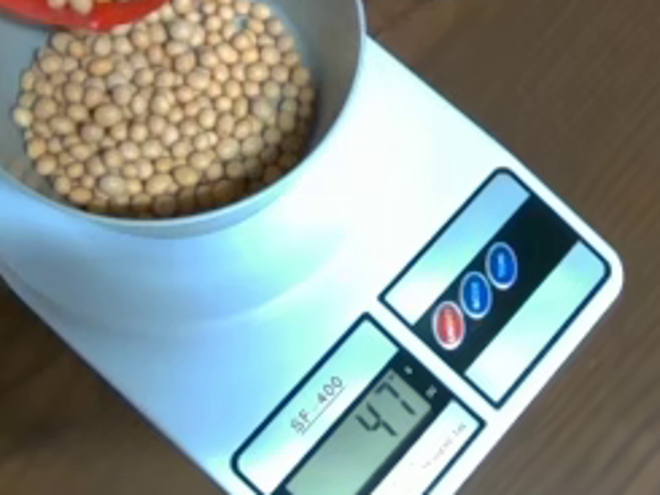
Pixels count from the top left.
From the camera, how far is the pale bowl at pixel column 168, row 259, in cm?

27.9 centimetres

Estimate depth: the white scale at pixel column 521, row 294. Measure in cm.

30.2 centimetres

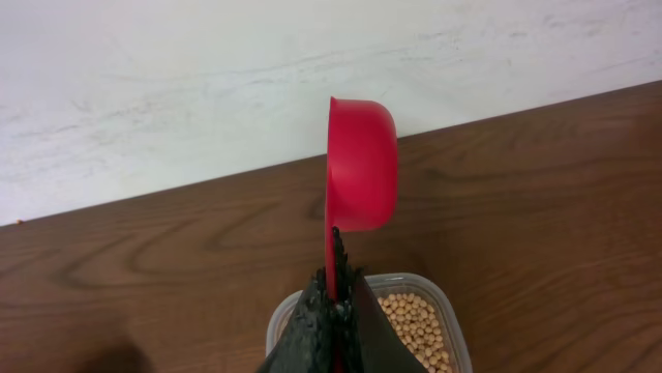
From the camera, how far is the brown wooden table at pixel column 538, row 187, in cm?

41.6 centimetres

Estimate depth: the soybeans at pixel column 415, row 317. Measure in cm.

29.8 centimetres

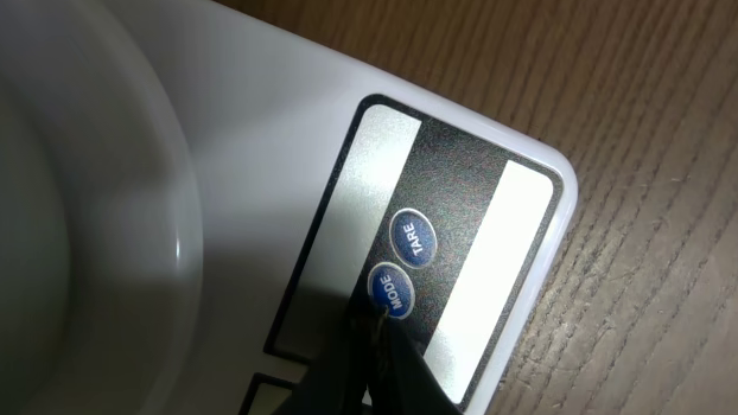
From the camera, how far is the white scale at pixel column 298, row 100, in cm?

8.9 centimetres

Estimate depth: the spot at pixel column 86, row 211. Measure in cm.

7.9 centimetres

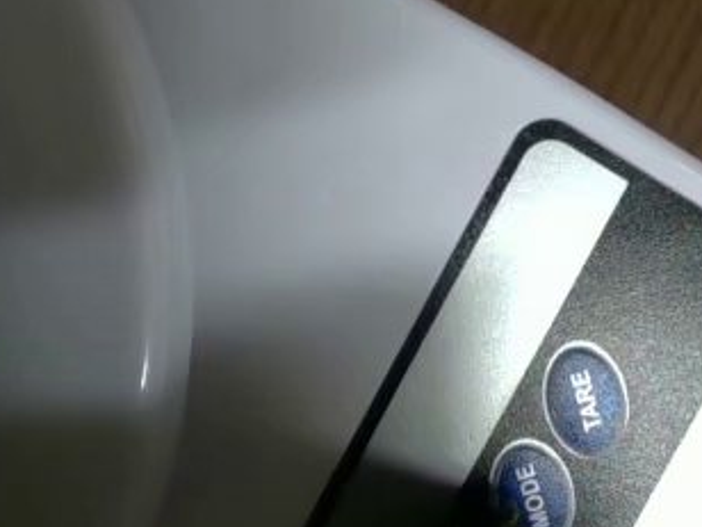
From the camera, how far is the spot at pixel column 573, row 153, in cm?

9.0 centimetres

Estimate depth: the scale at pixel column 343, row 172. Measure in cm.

9.2 centimetres

